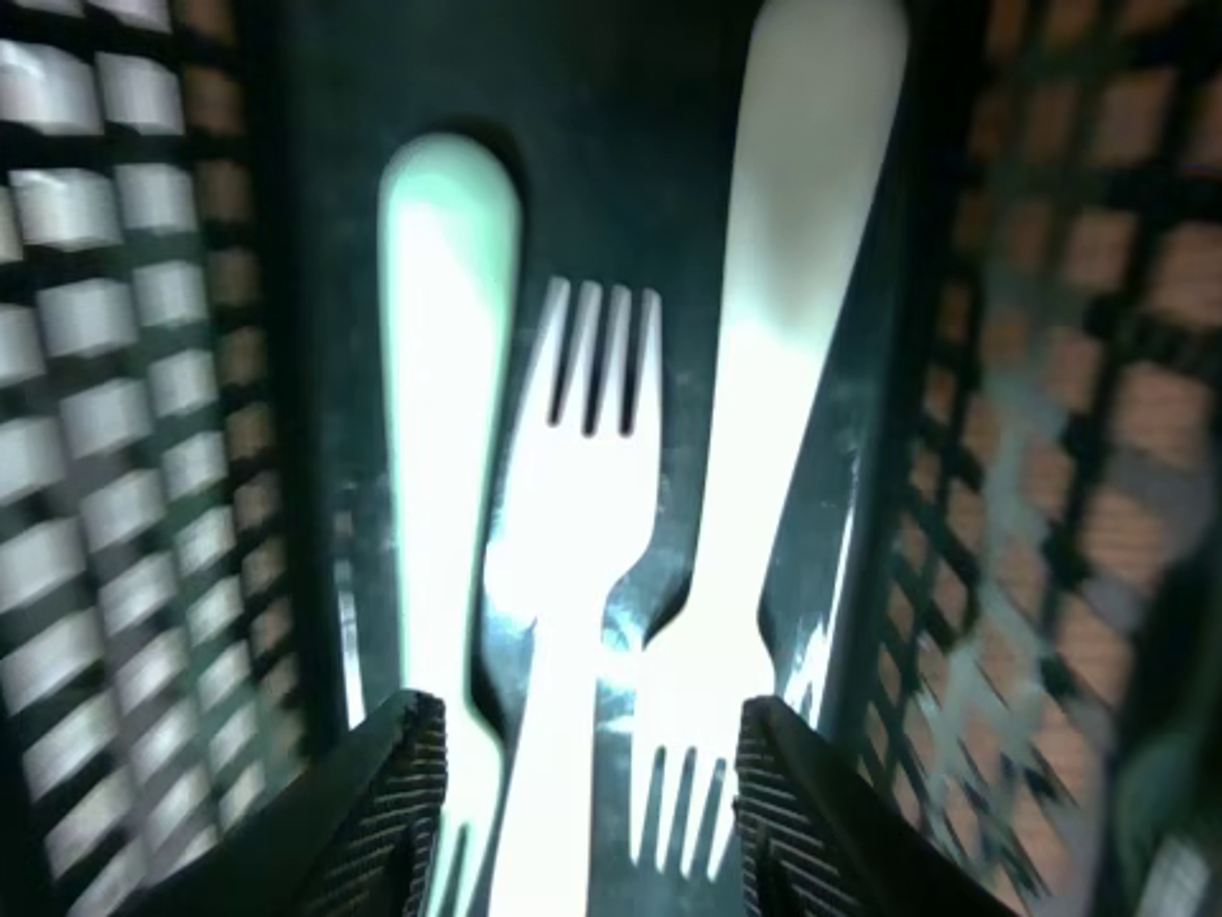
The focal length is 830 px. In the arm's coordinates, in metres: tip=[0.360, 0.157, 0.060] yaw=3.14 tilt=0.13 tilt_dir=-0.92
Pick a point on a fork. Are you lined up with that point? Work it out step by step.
Fork: pixel (584, 475)
Where the gripper would land: (612, 536)
Error right in the picture ≈ -0.005 m
Error up in the picture ≈ 0.013 m
Picture right, in the arm's axes = (cos(yaw), sin(yaw)) = (cos(3.14), sin(3.14)) = (-1.000, 0.002)
Picture up, in the arm's axes = (-sin(yaw), cos(yaw)) = (-0.002, -1.000)
Move = error right × picture right + error up × picture up = -0.005 × (-1.000, 0.002) + 0.013 × (-0.002, -1.000) = (0.005, -0.013) m
Goal = tip + move = (0.360, 0.157) + (0.005, -0.013) = (0.365, 0.144) m
Distance to move = √(0.005² + (-0.013)²) = 0.014 m
Lined up (within 0.02 m)? 0.014 < 0.02, so yes
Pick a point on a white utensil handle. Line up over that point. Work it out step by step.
White utensil handle: pixel (449, 205)
Where the gripper would land: (612, 536)
Error right in the picture ≈ -0.026 m
Error up in the picture ≈ 0.059 m
Picture right, in the arm's axes = (cos(yaw), sin(yaw)) = (cos(3.14), sin(3.14)) = (-1.000, 0.002)
Picture up, in the arm's axes = (-sin(yaw), cos(yaw)) = (-0.002, -1.000)
Move = error right × picture right + error up × picture up = -0.026 × (-1.000, 0.002) + 0.059 × (-0.002, -1.000) = (0.026, -0.059) m
Goal = tip + move = (0.360, 0.157) + (0.026, -0.059) = (0.386, 0.098) m
Distance to move = √(0.026² + (-0.059)²) = 0.064 m
Lined up already (within 0.02 m)? 0.064 ≥ 0.02, so no
